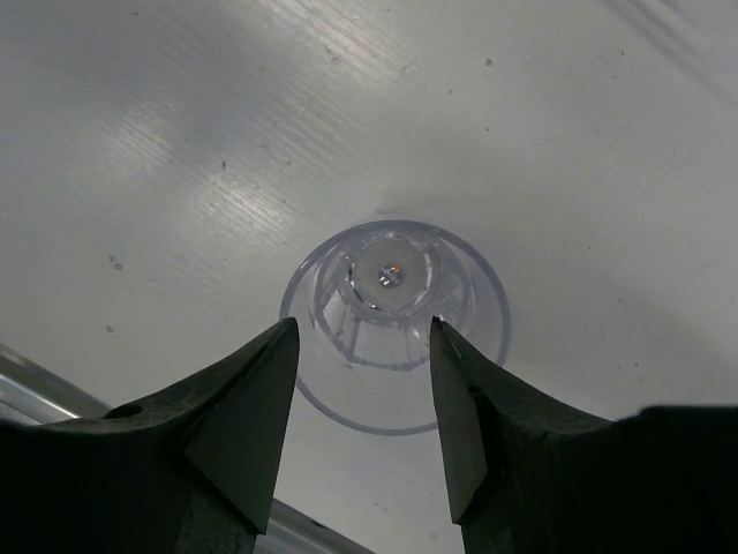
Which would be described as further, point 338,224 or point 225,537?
point 338,224

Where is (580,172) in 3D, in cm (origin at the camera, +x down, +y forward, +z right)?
(-5.3, 23.5, 10.5)

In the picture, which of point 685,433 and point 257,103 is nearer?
point 685,433

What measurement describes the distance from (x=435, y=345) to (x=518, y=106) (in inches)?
5.89

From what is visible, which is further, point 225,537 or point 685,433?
point 225,537

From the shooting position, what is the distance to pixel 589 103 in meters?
0.23

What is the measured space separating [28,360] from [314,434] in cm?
17.6

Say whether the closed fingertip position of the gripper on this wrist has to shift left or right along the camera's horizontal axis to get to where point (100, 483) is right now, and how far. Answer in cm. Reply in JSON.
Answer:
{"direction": "left", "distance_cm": 2.6}

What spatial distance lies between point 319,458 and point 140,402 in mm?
219

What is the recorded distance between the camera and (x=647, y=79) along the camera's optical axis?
0.22 metres

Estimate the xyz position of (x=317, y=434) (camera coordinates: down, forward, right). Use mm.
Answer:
(98, 278, -37)

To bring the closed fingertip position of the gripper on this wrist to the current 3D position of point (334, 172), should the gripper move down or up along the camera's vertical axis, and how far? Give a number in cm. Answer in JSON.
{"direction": "up", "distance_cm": 7.1}

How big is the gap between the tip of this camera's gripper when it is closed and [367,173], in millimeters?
112

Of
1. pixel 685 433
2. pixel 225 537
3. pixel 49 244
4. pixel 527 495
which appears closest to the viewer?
pixel 685 433

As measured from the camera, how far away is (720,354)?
0.26 metres

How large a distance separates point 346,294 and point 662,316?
0.18 metres

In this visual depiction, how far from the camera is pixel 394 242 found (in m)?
0.25

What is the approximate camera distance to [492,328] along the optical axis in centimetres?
25.8

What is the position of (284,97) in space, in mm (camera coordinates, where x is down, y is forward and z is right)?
(-89, 227, -47)

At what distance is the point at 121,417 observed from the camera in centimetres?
7.3

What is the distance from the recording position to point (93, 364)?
0.877ft

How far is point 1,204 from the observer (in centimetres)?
24.3

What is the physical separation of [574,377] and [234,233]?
212 millimetres

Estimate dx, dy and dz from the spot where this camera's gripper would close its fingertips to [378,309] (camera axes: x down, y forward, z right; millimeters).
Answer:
(1, 107, 6)

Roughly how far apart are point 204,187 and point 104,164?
0.05 m

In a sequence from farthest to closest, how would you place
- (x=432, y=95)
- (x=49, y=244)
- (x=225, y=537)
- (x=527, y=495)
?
(x=49, y=244) > (x=432, y=95) > (x=225, y=537) > (x=527, y=495)

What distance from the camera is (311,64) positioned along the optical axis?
0.730 ft
